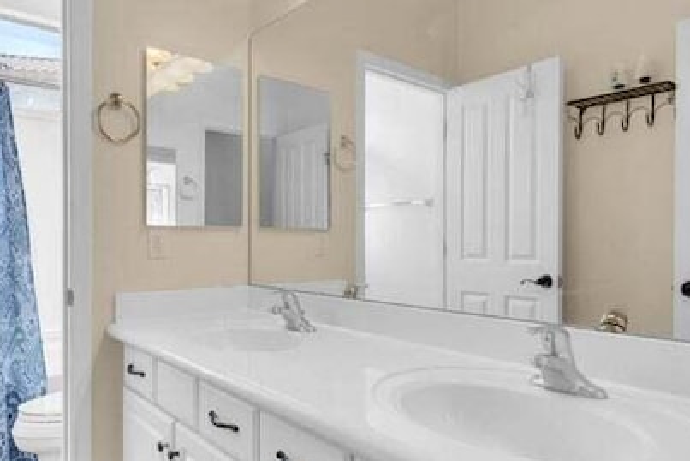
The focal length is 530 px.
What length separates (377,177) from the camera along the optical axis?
1.66 meters

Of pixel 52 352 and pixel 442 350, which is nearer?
pixel 442 350

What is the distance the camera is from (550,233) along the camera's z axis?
1209mm

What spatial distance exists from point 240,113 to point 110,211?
65cm

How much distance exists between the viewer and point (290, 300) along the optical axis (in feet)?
5.69

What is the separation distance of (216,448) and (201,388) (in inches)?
5.7

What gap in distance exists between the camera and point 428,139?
149 cm

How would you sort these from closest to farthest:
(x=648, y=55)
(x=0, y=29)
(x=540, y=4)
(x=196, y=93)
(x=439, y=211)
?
(x=648, y=55), (x=540, y=4), (x=439, y=211), (x=196, y=93), (x=0, y=29)

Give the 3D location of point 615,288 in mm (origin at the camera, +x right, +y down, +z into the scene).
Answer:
(554, 120, 1083)

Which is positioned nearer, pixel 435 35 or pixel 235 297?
pixel 435 35

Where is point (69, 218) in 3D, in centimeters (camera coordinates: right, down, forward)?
(-88, -4, 169)

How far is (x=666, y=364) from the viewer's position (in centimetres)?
97

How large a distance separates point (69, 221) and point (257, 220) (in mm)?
680

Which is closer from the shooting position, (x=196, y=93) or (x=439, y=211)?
(x=439, y=211)

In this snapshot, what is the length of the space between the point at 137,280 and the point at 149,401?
466mm

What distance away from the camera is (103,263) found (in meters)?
1.76

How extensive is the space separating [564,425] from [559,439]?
0.09 ft

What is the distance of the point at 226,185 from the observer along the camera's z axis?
2065 mm

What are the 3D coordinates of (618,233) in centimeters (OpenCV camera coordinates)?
(56, 1, 109)

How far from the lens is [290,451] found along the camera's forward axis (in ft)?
3.14

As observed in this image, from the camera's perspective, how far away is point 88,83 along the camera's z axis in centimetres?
172

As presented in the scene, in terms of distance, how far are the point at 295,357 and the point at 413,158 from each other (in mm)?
669

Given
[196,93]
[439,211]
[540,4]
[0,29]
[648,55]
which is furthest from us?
[0,29]
